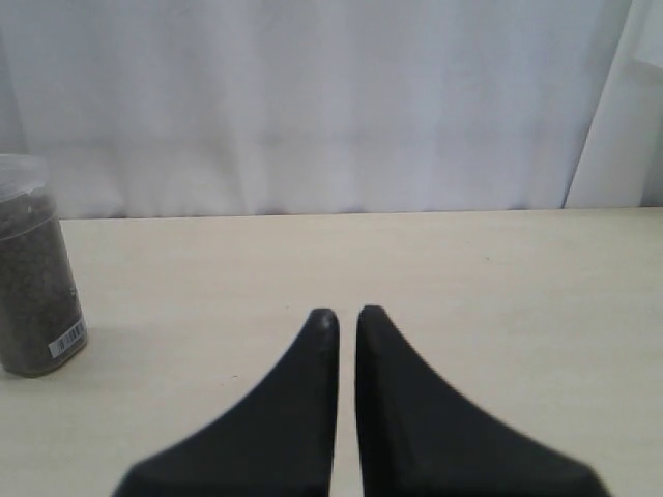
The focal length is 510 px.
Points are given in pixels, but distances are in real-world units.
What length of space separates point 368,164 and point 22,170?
41.0cm

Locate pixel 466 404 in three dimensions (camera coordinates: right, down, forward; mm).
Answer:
(20, 26, 75)

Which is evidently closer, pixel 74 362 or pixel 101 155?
pixel 74 362

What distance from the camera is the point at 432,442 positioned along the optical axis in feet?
0.204

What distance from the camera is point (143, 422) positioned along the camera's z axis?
380mm

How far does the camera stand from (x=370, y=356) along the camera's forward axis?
91 mm

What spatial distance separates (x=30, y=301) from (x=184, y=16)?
0.365 meters

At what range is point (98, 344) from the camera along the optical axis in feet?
1.529

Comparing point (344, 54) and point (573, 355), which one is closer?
point (573, 355)

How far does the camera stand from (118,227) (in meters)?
0.697

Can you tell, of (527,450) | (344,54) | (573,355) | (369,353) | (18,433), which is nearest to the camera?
(527,450)

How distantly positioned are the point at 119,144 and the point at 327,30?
306 mm

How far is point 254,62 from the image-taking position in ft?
2.035

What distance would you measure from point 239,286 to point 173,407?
0.176m

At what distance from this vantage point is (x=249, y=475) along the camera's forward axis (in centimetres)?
5.2

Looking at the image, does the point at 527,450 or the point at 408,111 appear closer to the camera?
the point at 527,450

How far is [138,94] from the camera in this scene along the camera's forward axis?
639 mm

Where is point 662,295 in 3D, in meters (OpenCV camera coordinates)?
(0.334, 0.068, 0.519)

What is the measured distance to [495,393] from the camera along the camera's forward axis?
399 millimetres

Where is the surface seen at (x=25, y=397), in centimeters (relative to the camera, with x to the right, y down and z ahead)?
(-24.2, 13.4, 40.9)

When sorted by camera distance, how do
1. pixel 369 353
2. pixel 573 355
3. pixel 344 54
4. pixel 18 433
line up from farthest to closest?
pixel 344 54
pixel 573 355
pixel 18 433
pixel 369 353

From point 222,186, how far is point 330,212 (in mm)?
155

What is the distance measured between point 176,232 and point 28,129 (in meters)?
0.226
